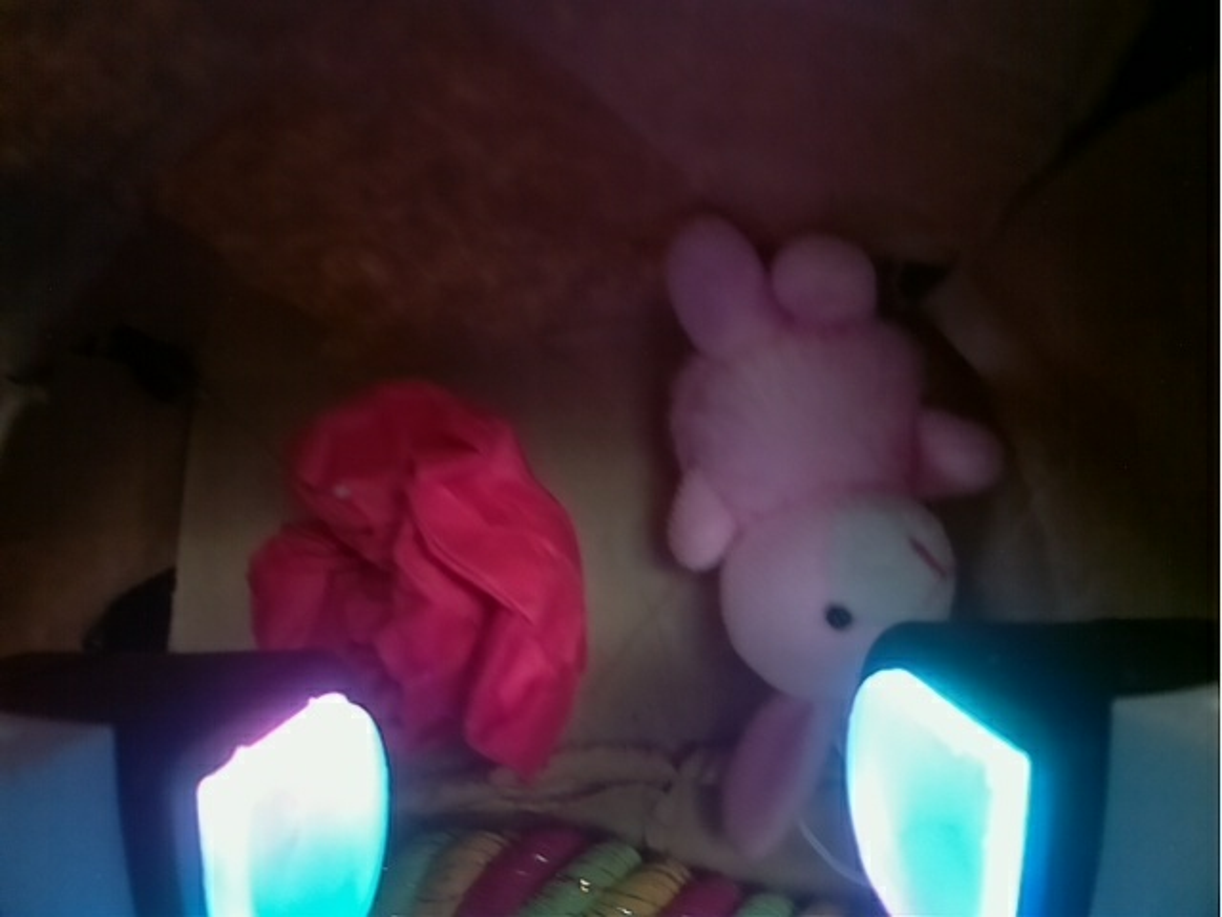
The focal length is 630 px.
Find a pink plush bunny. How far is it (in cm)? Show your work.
Position in the image: (812, 449)
Edge pixels: (669, 537), (944, 535)
Size in the image = √((944 − 669)² + (537 − 535)²) = 275 px
Real size ≈ 4.6 cm
Distance = focal length × real size ÷ size in the image = 630 × 4.6 ÷ 275 = 10.5 cm
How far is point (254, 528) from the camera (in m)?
0.133
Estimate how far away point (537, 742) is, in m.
0.088
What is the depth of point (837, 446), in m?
0.107
